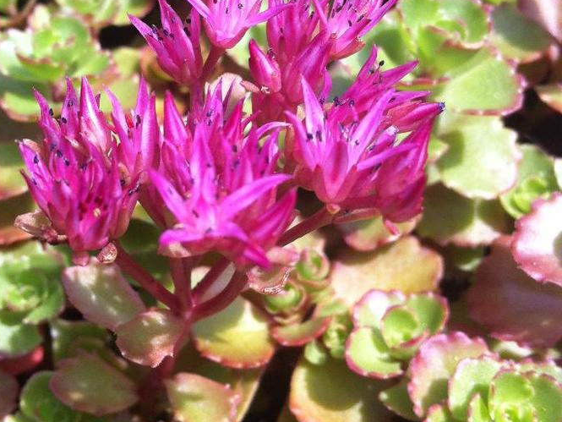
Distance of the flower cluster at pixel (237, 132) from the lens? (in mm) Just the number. 138
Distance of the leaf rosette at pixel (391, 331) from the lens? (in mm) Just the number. 166
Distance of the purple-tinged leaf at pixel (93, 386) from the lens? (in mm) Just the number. 162
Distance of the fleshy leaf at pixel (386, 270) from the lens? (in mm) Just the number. 180
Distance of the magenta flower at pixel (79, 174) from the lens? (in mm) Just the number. 137
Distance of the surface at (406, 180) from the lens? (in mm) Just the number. 136
